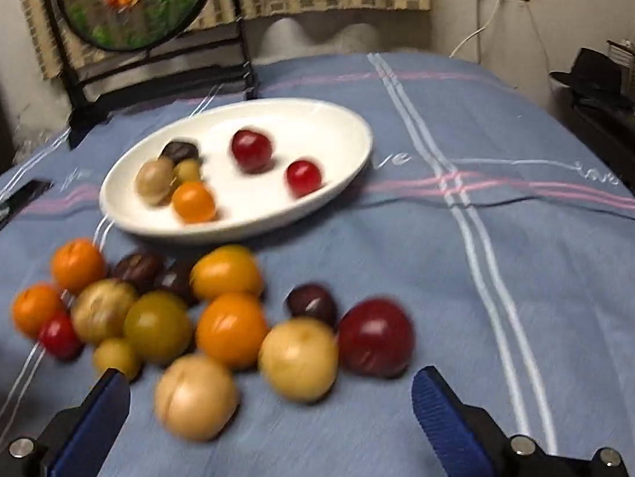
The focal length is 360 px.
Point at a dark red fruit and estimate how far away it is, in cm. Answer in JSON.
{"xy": [376, 332], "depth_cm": 15.3}
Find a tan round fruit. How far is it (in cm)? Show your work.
Location: (299, 355)
Endpoints: (298, 318), (298, 402)
Size in the image = 402 - 318 = 84 px
Real size ≈ 3.8 cm
Distance from the camera = focal length · real size / size in the image = 360 · 3.8 / 84 = 16.3 cm
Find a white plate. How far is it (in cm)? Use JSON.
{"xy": [324, 132], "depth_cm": 34.7}
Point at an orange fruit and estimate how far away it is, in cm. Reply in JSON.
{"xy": [79, 266], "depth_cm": 23.4}
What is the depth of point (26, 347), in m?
0.220
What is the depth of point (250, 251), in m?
0.248
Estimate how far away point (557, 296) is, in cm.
17.3
